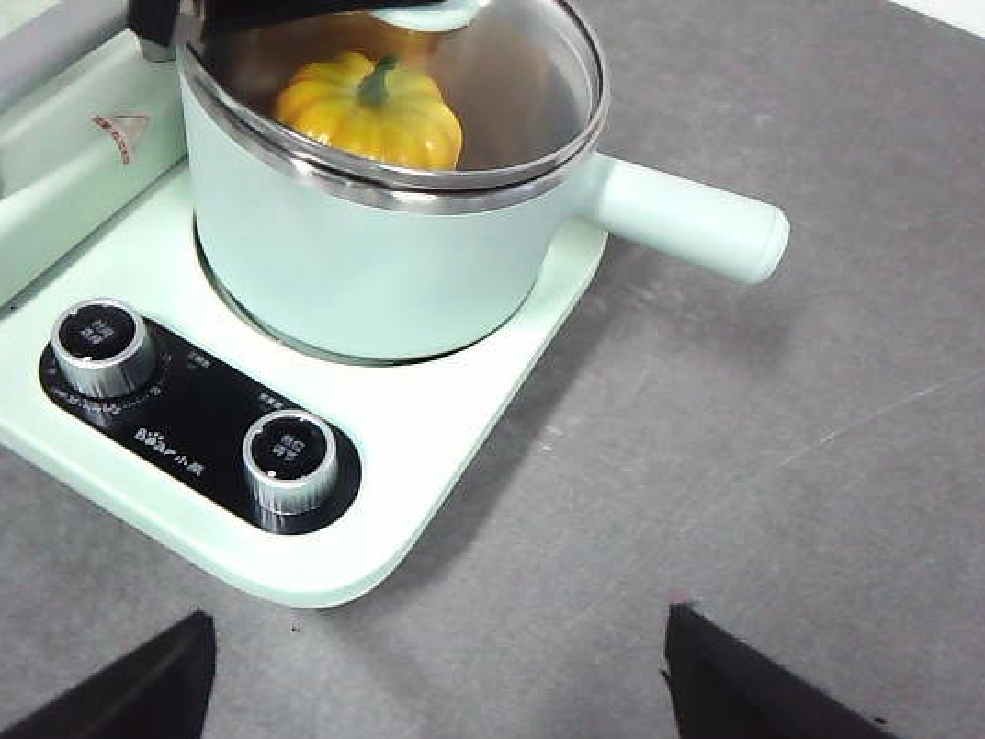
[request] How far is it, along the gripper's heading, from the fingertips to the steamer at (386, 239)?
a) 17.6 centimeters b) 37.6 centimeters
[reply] a) 17.6 centimeters
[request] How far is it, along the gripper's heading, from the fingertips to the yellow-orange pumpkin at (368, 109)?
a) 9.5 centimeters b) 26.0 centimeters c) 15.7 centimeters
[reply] b) 26.0 centimeters
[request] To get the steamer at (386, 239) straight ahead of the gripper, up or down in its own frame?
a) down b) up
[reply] b) up
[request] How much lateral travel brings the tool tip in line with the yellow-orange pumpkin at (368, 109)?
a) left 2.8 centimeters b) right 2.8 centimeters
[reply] a) left 2.8 centimeters
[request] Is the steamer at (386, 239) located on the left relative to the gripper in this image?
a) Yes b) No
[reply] a) Yes
